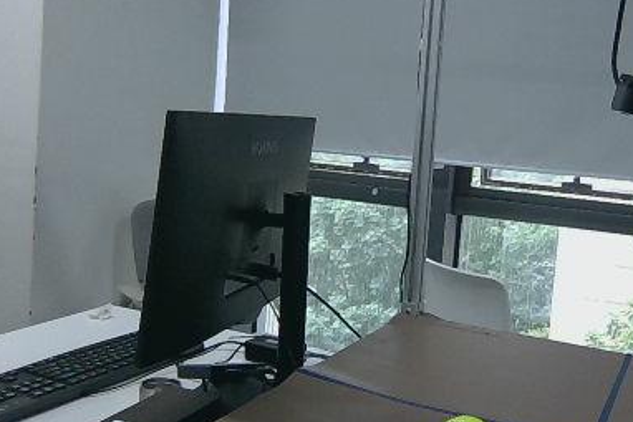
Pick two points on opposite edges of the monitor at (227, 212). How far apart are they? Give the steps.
True span ≈ 31.3 cm
Edges: (212, 335), (240, 115)
Span in pixels = √((240 - 212)² + (335 - 115)²) = 222 px
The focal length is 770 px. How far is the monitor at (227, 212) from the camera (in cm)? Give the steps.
Distance from the camera = focal length · true span / span in pixels = 770 · 31.3 / 222 = 108.6 cm
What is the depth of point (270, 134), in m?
1.18
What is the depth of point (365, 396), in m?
0.98
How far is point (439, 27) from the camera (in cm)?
136.7
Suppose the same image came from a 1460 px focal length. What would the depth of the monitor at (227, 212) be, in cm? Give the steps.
Distance from the camera = focal length · true span / span in pixels = 1460 · 31.3 / 222 = 205.8 cm
